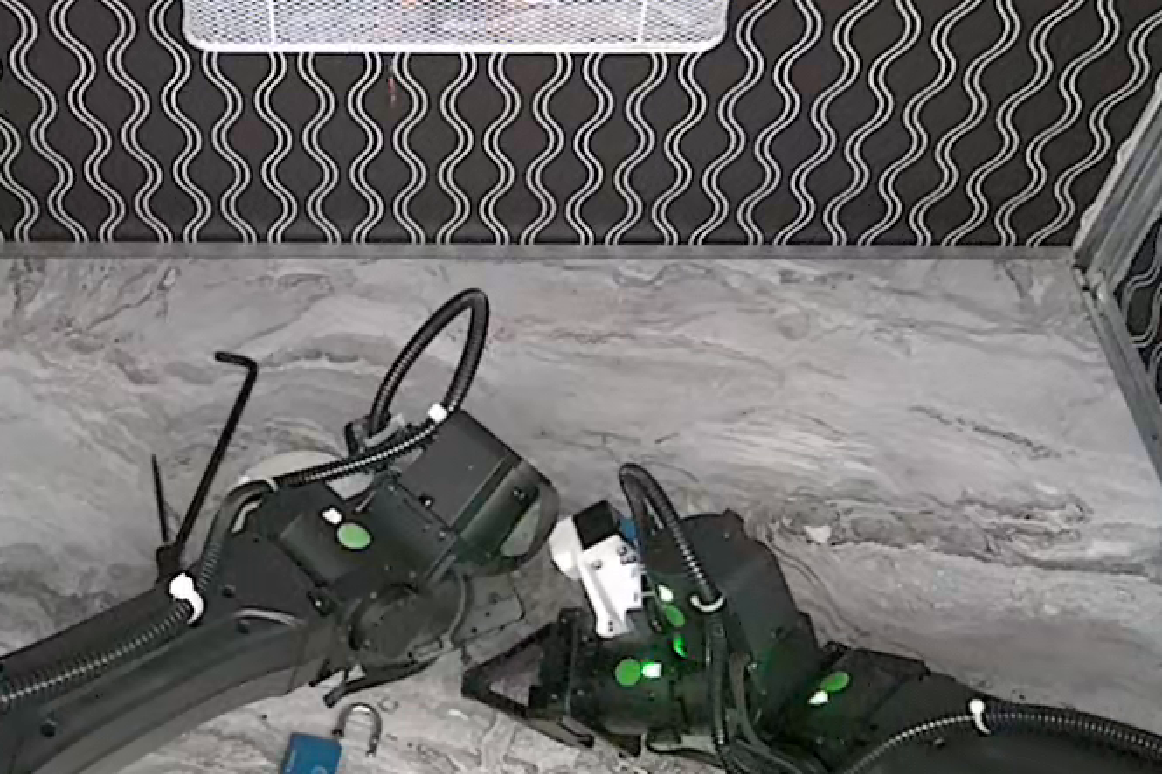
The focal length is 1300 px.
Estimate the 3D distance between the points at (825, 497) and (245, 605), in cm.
65.3
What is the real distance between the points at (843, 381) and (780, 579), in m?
0.52
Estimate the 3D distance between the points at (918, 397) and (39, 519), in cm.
74.3
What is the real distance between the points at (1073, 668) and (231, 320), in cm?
73.6
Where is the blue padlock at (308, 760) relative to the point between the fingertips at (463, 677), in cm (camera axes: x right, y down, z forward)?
-10.5, 7.7, 8.3
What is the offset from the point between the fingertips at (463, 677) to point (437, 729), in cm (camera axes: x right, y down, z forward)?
-1.5, 6.0, 10.3
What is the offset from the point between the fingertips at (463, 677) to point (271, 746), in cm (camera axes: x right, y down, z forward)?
-13.2, 7.1, 9.6
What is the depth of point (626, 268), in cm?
121.8
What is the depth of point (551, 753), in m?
0.92
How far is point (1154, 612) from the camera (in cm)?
98.9
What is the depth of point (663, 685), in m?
0.72
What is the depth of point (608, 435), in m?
1.09
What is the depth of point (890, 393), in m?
1.12
